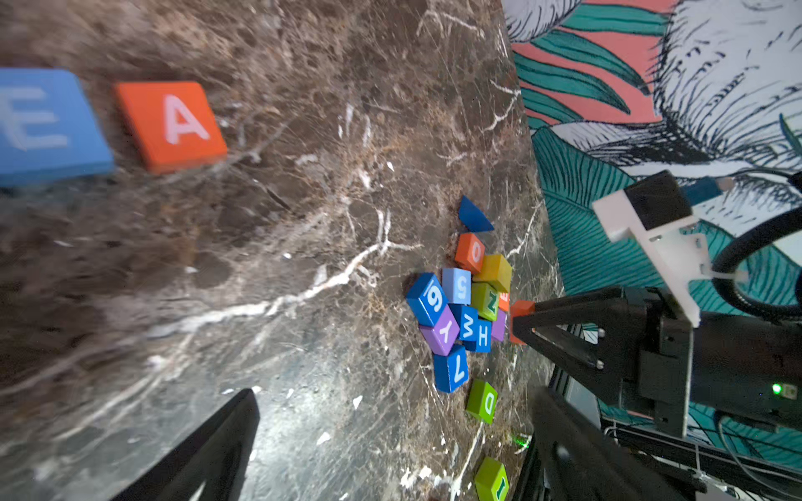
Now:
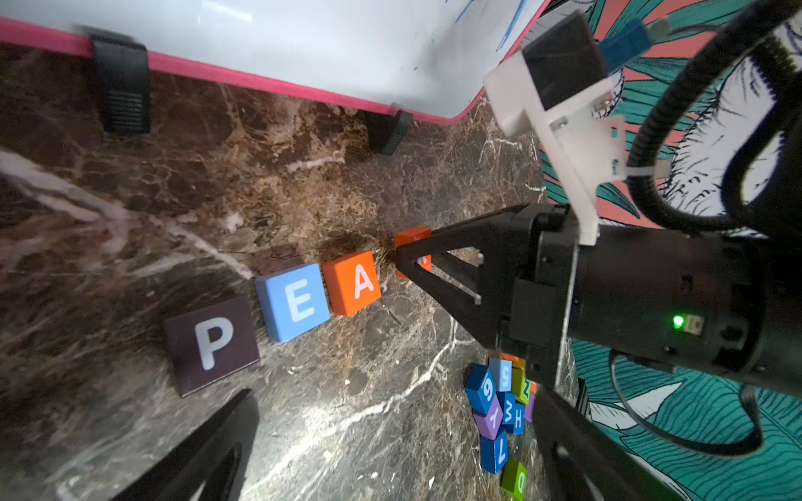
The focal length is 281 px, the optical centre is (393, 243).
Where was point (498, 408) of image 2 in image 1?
[451, 322]
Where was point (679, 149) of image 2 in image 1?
[676, 16]
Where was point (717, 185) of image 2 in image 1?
[721, 54]
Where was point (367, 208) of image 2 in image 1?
[210, 41]
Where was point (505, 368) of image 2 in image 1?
[461, 278]
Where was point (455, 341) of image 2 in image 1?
[388, 243]
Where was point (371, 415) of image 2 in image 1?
[243, 316]
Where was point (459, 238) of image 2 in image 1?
moved
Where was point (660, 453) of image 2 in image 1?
hidden
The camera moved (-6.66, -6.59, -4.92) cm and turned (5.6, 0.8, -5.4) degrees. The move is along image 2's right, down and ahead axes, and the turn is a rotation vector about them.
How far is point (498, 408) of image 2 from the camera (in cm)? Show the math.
In image 1: (451, 322)
Lens distortion: small, but non-square pixels can throw off triangulation
Depth ≈ 28.5 cm
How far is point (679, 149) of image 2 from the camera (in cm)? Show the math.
In image 1: (676, 16)
Lens distortion: small, but non-square pixels can throw off triangulation
Depth ≈ 44.5 cm
